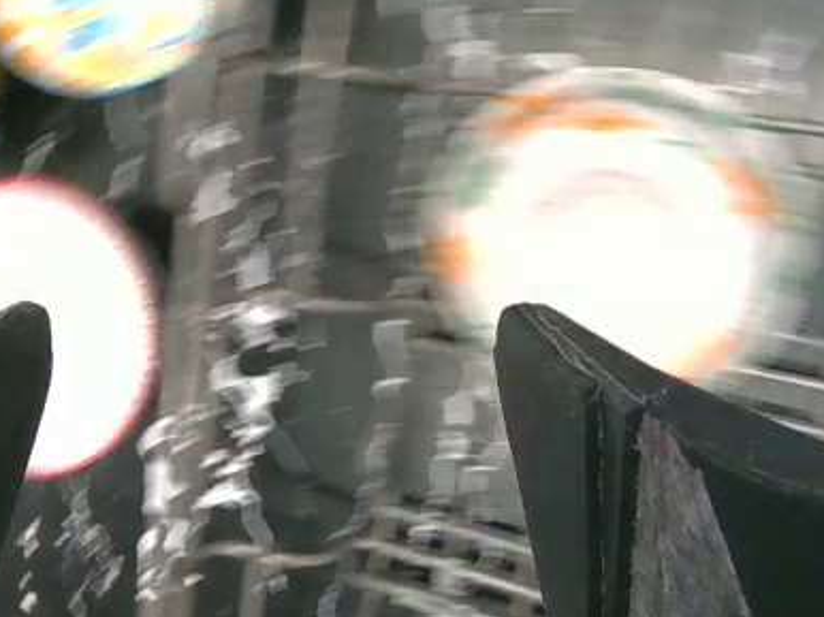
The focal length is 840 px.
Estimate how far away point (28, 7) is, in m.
0.34
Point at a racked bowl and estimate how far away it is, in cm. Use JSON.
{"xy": [607, 216], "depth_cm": 24.9}
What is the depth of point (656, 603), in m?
0.09
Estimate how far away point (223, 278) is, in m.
0.36
